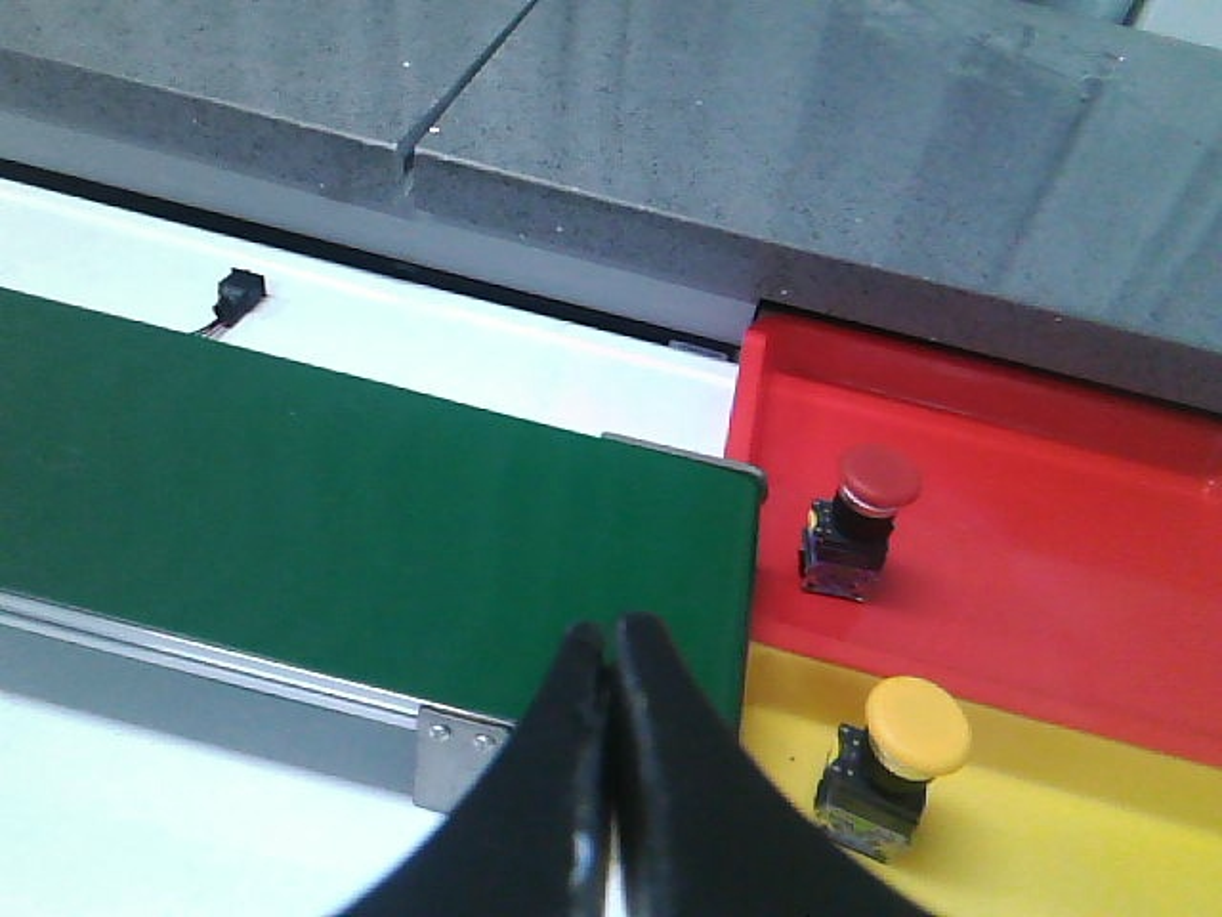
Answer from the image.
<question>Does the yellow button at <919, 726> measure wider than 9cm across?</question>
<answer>no</answer>
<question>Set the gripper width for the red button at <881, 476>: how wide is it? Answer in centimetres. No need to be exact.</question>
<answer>The physical width of the red button at <881, 476> comes out to 4cm.</answer>
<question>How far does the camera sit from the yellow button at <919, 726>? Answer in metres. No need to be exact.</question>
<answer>The yellow button at <919, 726> lies at roughly 0.34m from the camera.</answer>
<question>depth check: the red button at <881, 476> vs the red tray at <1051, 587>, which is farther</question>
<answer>Between the red tray at <1051, 587> and the red button at <881, 476>, the one that lies farther from the camera is the red tray.</answer>
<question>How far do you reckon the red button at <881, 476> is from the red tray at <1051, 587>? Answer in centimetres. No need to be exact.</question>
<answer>From the red button at <881, 476> to the red tray at <1051, 587> it is 15cm.</answer>
